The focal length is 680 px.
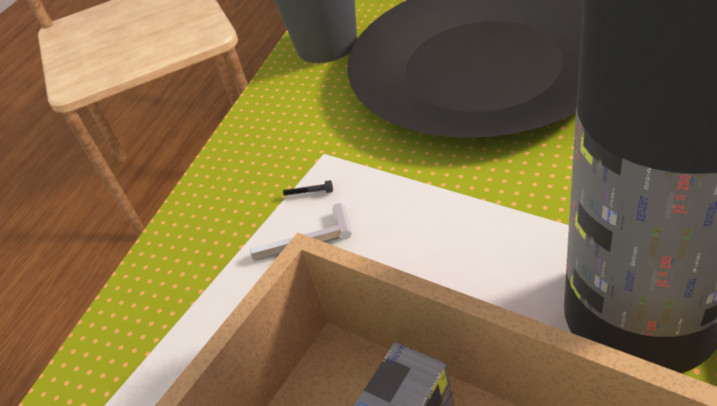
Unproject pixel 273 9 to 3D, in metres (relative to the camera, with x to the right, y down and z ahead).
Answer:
(-0.319, -0.726, 2.551)

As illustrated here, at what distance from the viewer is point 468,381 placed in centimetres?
38.6

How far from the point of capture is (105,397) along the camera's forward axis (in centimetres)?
42.9

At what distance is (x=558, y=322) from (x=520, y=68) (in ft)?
0.851

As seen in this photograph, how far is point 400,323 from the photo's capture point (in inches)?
15.07

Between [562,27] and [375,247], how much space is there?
28.8 centimetres

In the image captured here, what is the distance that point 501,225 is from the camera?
0.471m

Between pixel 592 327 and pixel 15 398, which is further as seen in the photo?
pixel 15 398

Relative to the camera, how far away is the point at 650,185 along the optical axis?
28.0cm

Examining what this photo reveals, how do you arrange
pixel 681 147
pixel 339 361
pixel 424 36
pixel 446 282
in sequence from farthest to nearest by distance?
1. pixel 424 36
2. pixel 446 282
3. pixel 339 361
4. pixel 681 147

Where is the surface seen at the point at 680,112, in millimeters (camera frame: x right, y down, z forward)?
(119, -33, 250)

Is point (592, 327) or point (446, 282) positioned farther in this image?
point (446, 282)

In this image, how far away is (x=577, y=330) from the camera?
39.1cm

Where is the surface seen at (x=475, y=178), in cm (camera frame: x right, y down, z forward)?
(8.8, -1.9, 50.8)

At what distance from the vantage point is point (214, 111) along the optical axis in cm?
215.4

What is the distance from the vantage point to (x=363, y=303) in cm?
39.0

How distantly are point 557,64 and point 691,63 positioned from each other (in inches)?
14.07

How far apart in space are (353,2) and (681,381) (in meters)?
0.455

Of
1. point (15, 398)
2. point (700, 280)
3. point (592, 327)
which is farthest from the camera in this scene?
point (15, 398)

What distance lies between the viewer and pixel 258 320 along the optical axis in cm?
36.8

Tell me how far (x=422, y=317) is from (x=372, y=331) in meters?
0.054

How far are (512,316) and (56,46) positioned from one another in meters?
1.615
